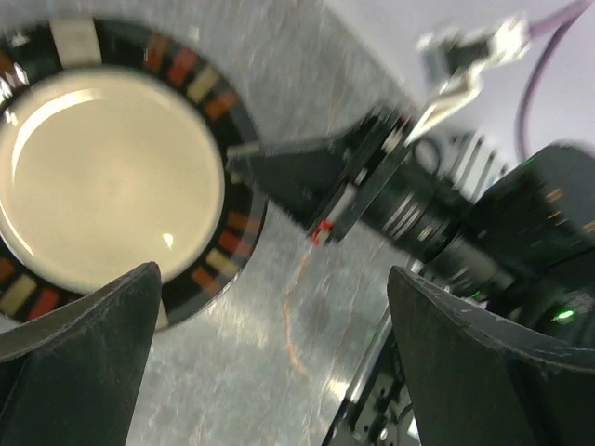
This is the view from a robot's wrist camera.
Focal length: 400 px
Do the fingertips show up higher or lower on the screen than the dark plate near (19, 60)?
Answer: lower
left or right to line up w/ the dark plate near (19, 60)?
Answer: left
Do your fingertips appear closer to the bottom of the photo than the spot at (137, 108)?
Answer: yes
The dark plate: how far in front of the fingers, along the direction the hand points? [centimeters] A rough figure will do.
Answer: 17cm
